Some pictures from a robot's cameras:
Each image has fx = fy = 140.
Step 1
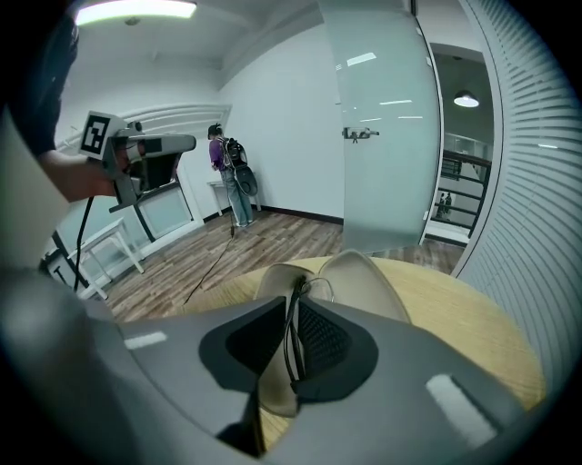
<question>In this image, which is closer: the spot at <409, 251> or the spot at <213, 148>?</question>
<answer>the spot at <409, 251></answer>
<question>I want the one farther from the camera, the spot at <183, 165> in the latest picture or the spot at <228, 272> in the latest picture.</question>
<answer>the spot at <183, 165> in the latest picture</answer>
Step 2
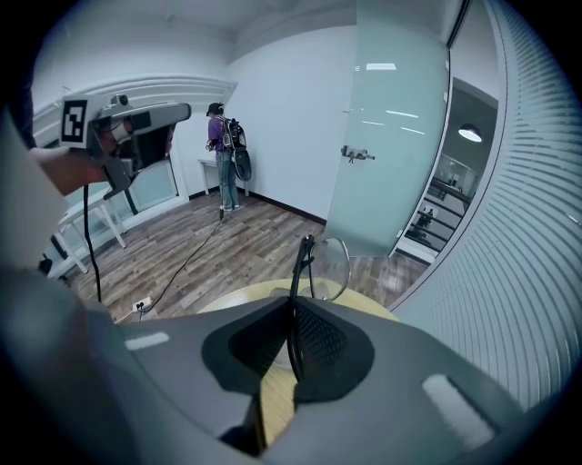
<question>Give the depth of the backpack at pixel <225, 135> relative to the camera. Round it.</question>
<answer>about 148 centimeters</answer>
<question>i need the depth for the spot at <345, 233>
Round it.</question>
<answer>about 125 centimeters</answer>
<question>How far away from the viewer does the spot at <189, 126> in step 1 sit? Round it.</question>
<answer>about 181 centimeters</answer>
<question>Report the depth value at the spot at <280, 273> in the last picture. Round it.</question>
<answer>about 124 centimeters</answer>
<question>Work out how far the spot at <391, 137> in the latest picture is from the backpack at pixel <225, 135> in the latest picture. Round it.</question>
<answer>about 185 centimeters</answer>
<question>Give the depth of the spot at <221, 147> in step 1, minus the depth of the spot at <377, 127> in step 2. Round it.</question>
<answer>87 centimeters</answer>
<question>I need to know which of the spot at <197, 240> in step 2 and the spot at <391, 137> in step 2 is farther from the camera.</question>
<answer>the spot at <197, 240> in step 2</answer>
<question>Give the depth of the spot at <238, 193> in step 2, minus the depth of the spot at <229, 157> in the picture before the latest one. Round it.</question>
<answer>104 centimeters</answer>
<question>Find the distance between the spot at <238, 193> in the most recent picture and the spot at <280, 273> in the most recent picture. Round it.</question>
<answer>about 210 centimeters</answer>
